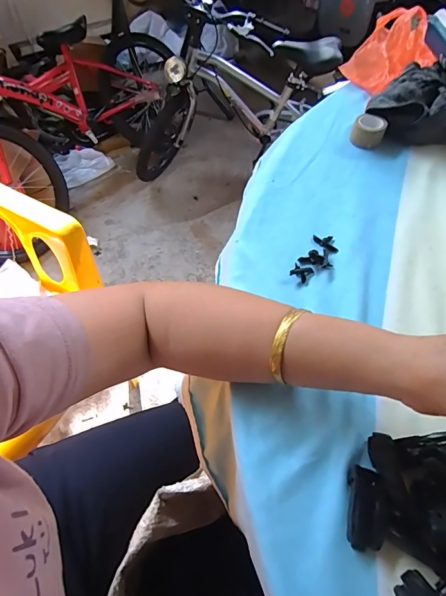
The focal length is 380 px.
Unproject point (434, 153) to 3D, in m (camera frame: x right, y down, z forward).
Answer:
(0.254, -0.176, 0.479)

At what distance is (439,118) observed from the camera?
0.47 meters

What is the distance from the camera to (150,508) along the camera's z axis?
1.386ft

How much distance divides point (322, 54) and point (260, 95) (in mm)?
270

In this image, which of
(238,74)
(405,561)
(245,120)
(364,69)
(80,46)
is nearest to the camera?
(405,561)

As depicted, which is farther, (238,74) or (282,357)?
(238,74)

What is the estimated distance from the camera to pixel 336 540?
0.26 meters

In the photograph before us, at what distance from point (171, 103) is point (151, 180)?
1.336 feet

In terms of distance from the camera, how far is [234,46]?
2.46 m

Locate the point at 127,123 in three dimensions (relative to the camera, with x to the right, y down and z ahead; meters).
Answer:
(-0.448, -0.819, 1.728)

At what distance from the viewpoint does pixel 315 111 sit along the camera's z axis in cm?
54.6

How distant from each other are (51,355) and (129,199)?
5.147 ft

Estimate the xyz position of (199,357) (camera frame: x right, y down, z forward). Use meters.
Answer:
(-0.019, 0.045, 0.293)

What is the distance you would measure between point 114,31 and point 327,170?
2406 millimetres

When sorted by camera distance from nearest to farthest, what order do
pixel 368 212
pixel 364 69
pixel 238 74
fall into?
pixel 368 212 < pixel 364 69 < pixel 238 74

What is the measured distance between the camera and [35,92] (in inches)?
55.56

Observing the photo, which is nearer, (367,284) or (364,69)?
(367,284)

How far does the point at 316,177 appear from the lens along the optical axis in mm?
458

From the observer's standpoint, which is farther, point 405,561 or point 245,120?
point 245,120

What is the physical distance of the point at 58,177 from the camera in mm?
1501

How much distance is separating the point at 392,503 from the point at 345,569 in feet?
0.17

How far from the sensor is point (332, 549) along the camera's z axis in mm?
253
